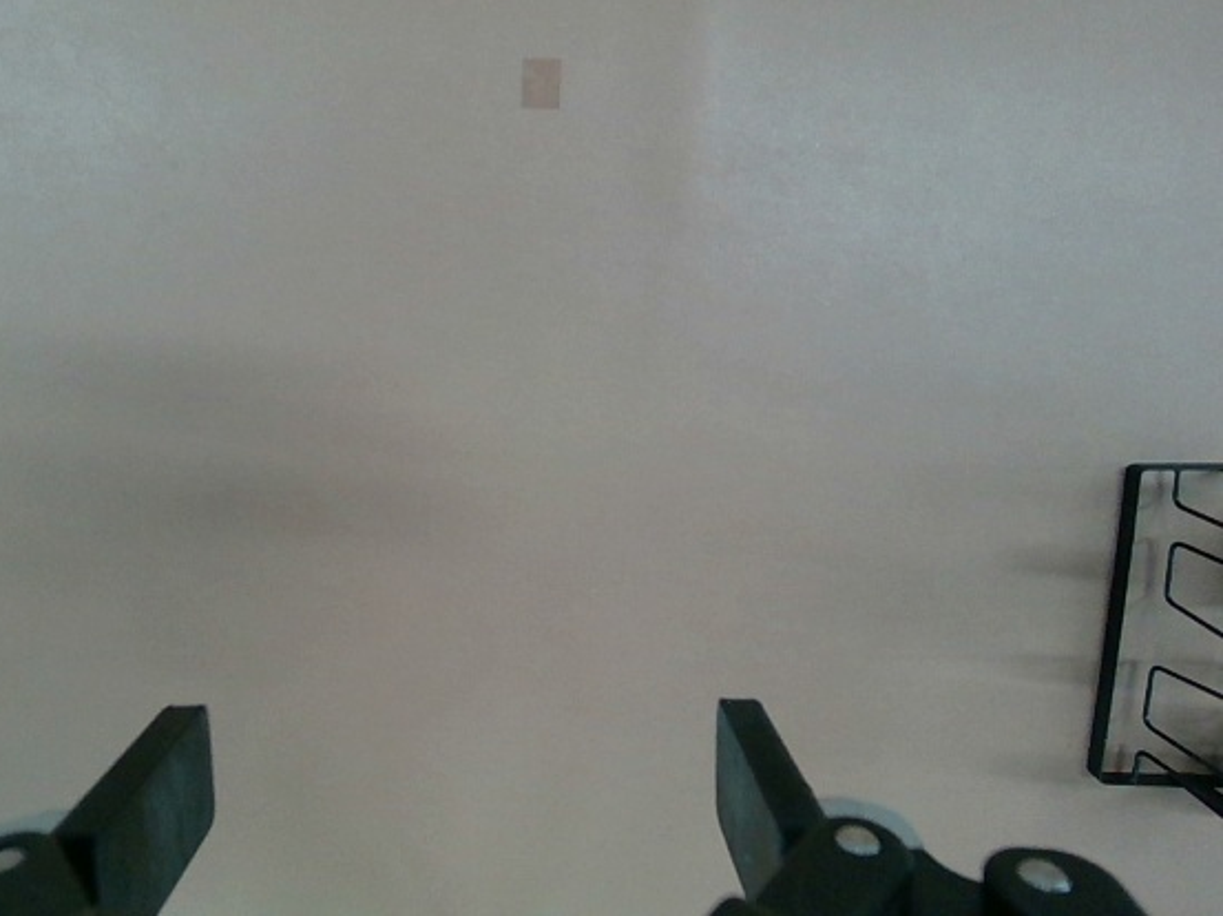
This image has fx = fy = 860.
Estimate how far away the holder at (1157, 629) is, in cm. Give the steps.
True span ≈ 22.9 cm
Opposite edges: (1154, 463), (1154, 784)
Apparent span = 784 - 463 = 321 px
Depth = focal length * true span / apparent span = 860 * 22.9 / 321 = 61.4 cm
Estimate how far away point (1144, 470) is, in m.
0.56
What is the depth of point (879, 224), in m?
0.54
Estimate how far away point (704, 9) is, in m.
0.52
